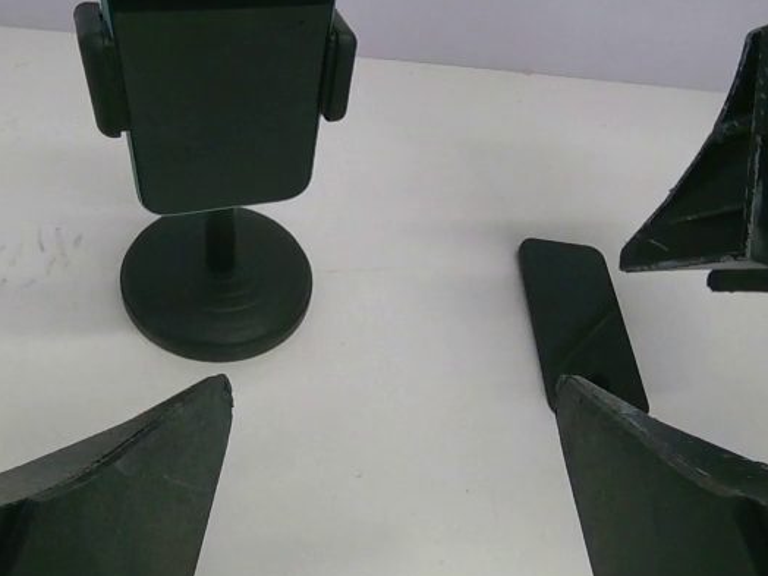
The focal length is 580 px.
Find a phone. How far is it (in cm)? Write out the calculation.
Pixel: (222, 41)
Edge pixels: (125, 88), (321, 88)
Apparent span = 321 - 125 = 196 px
True span ≈ 6.7 cm
Distance = focal length · true span / apparent span = 580 · 6.7 / 196 = 19.8 cm
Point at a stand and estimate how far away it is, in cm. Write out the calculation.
Pixel: (217, 280)
Edge pixels: (124, 298), (312, 275)
Apparent span = √((312 - 124)² + (298 - 275)²) = 189 px
True span ≈ 10.8 cm
Distance = focal length · true span / apparent span = 580 · 10.8 / 189 = 33.1 cm
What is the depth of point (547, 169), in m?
0.511
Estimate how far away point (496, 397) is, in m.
0.359
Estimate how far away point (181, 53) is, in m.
0.181
